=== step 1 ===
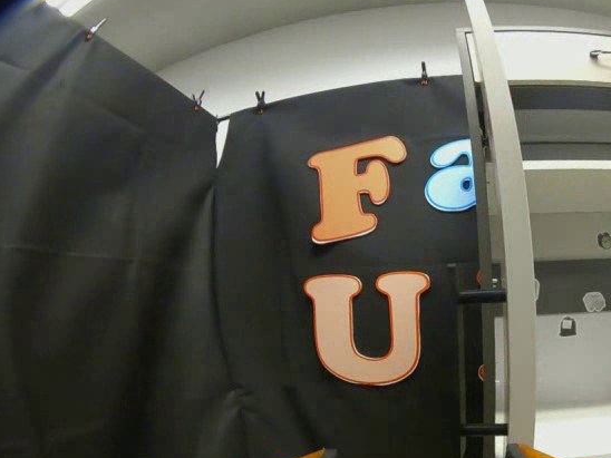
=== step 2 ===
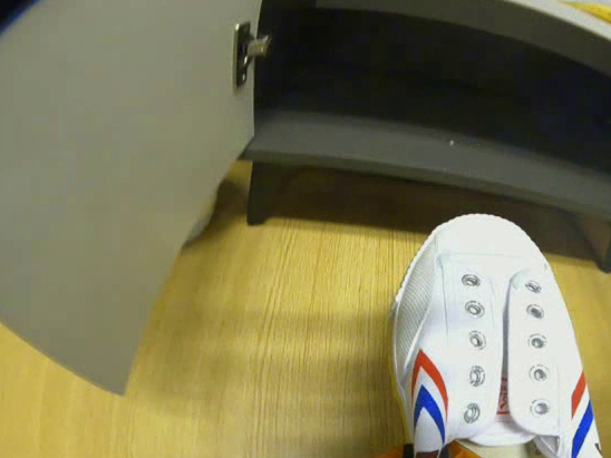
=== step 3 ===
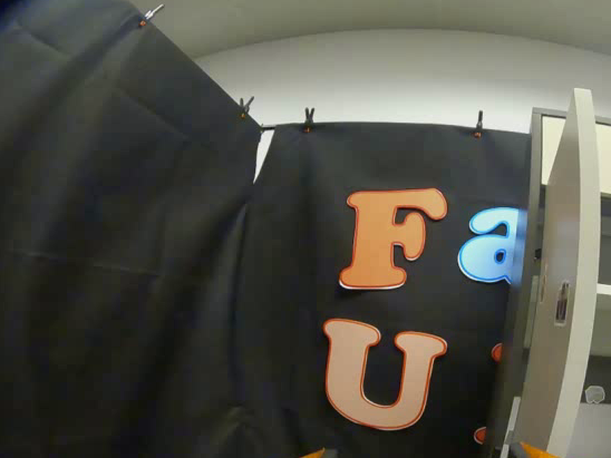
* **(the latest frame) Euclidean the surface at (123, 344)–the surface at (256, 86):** 219.2cm
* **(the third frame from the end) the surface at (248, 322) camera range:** 99.5cm
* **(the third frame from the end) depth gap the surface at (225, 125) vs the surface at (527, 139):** 73.8cm
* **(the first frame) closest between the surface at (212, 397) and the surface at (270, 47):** the surface at (212, 397)
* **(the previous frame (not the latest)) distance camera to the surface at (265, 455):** 15.1cm
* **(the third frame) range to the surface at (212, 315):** 85.4cm
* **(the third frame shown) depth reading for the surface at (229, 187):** 99.7cm
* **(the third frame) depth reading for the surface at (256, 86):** 234.5cm
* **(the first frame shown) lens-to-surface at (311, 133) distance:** 115.0cm
